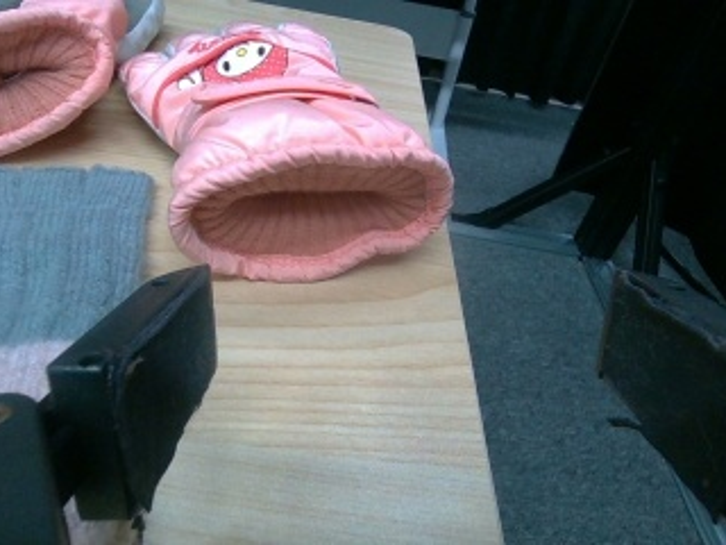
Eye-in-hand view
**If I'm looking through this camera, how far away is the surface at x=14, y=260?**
0.146 metres

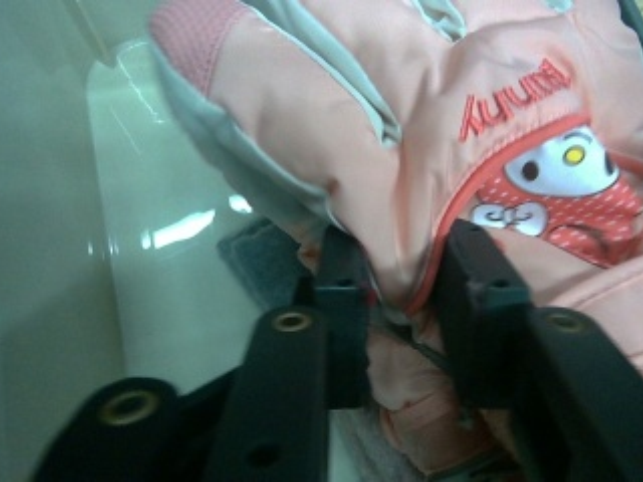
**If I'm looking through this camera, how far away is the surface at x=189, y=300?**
0.168 metres

